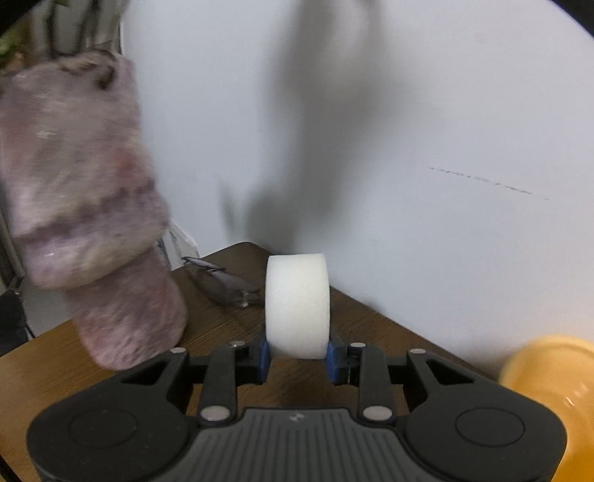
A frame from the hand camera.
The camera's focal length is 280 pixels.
> Let me know the depth of the white foam block near x=297, y=304.
Approx. 11.2 centimetres.
> Let me know the depth of the spot at pixel x=168, y=137.
Approx. 63.5 centimetres.
> Let me know the depth of the spot at pixel x=93, y=282.
Approx. 15.1 centimetres.
> Let me know the depth of the vase near x=85, y=208.
Approx. 12.3 centimetres.
> Let me know the depth of the spot at pixel x=386, y=345.
Approx. 19.4 centimetres.
> Let me know the depth of the spot at pixel x=211, y=161.
Approx. 43.2 centimetres.
> From where the camera sits, does the spot at pixel x=501, y=89 lie nearer than the spot at pixel x=100, y=115? Write 1 for yes and 0 for no.
1
> The vase near x=85, y=208 from the spot at pixel x=386, y=345, distance?
Approx. 22.2 centimetres.
